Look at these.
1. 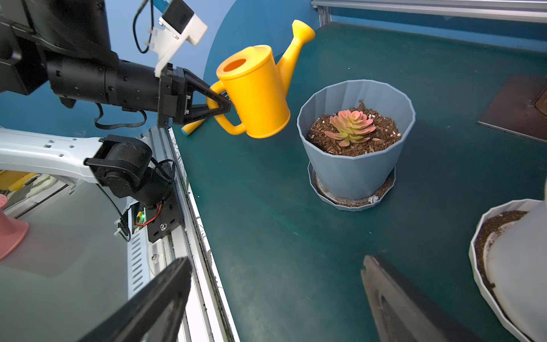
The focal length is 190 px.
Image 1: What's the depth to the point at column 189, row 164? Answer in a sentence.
By my estimate, the point at column 189, row 164 is 0.488 m from the camera.
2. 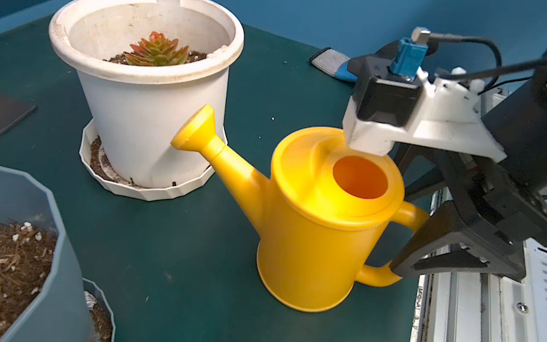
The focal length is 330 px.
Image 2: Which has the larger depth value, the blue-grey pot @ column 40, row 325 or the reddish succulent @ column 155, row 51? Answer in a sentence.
Between the blue-grey pot @ column 40, row 325 and the reddish succulent @ column 155, row 51, the one lying at greater depth is the reddish succulent.
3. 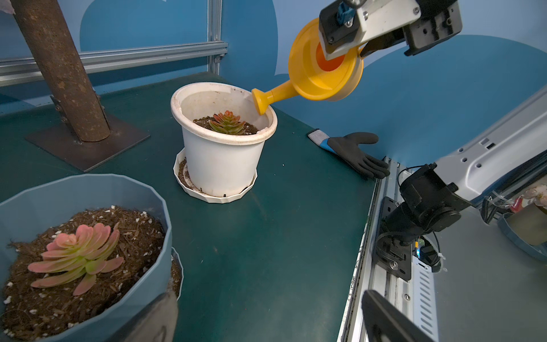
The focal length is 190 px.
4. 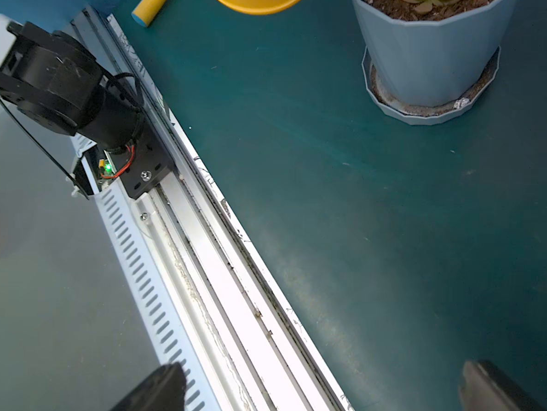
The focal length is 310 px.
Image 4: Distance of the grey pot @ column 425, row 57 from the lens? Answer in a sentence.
The distance between the lens and the grey pot @ column 425, row 57 is 0.230 m.
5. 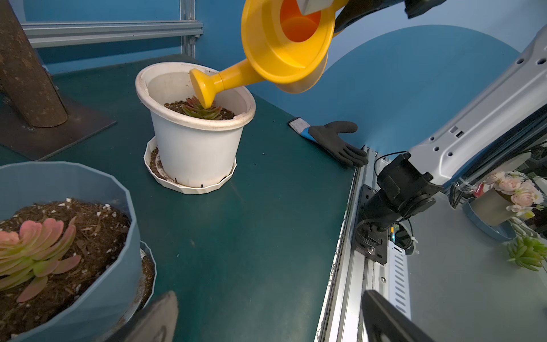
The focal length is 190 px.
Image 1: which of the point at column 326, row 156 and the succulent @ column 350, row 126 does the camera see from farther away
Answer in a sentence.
Between the point at column 326, row 156 and the succulent @ column 350, row 126, the one lying at greater depth is the succulent @ column 350, row 126.
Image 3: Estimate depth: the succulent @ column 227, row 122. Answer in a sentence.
Along the camera's viewing axis, the succulent @ column 227, row 122 is 0.314 m out.
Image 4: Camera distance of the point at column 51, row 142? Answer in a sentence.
From the lens, the point at column 51, row 142 is about 0.545 m away.
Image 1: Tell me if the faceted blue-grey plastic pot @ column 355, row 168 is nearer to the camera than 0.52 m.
Yes
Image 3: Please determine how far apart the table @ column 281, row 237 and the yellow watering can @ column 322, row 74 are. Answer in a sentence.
The segment joining the table @ column 281, row 237 and the yellow watering can @ column 322, row 74 has a length of 0.248 m.
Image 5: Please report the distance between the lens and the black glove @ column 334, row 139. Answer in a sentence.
Looking through the camera, the black glove @ column 334, row 139 is about 0.540 m away.
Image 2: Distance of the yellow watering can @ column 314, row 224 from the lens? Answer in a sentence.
Seen from the camera, the yellow watering can @ column 314, row 224 lies at a depth of 0.217 m.
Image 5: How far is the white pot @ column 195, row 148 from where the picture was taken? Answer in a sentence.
The white pot @ column 195, row 148 sits 0.270 m from the camera.
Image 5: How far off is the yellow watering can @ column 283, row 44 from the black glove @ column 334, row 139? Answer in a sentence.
In the real scene, the black glove @ column 334, row 139 and the yellow watering can @ column 283, row 44 are separated by 0.384 m, point to point.
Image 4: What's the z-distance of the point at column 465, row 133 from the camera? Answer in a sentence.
The point at column 465, row 133 appears at a camera distance of 0.290 m.
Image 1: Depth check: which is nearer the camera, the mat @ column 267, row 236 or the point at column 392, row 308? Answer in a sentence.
Looking at the mat @ column 267, row 236 and the point at column 392, row 308, the camera sits closer to the point at column 392, row 308.
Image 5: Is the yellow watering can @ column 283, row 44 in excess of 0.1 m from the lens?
Yes
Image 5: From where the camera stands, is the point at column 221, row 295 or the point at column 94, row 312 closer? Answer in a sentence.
In the depth comparison of the point at column 221, row 295 and the point at column 94, row 312, the closer one is the point at column 94, row 312.
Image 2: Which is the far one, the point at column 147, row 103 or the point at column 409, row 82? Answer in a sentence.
Out of the point at column 147, row 103 and the point at column 409, row 82, the one further from the camera is the point at column 147, row 103.
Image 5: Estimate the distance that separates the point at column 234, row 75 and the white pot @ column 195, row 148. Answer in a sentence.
Going straight from the point at column 234, row 75 to the white pot @ column 195, row 148 covers 0.105 m.
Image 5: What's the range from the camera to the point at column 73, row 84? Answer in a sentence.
In camera coordinates, the point at column 73, row 84 has a depth of 0.415 m.
